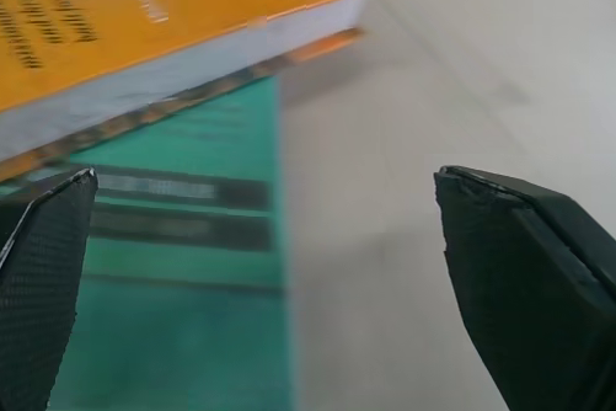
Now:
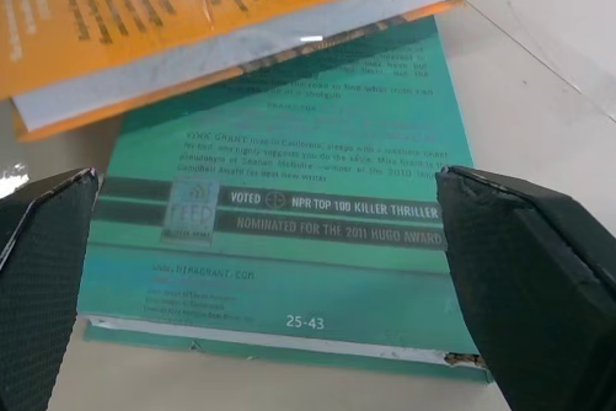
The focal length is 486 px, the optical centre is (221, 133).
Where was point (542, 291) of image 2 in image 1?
on the gripper
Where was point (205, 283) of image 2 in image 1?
out of view
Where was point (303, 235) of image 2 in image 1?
out of view
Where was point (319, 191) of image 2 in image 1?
hidden
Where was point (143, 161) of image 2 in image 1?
out of view
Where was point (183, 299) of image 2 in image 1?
out of view
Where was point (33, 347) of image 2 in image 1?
on the gripper
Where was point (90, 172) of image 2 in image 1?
on the gripper
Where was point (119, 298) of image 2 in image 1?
out of view
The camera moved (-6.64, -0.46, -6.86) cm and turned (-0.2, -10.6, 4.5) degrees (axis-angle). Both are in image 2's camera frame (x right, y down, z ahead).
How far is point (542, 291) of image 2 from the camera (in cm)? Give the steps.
Match in image 1: it moves with the camera, so can't triangulate
Estimated depth ≈ 6.5 cm
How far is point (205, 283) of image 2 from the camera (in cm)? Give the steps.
Match in image 1: out of view, so can't triangulate
Estimated depth ≈ 18.0 cm
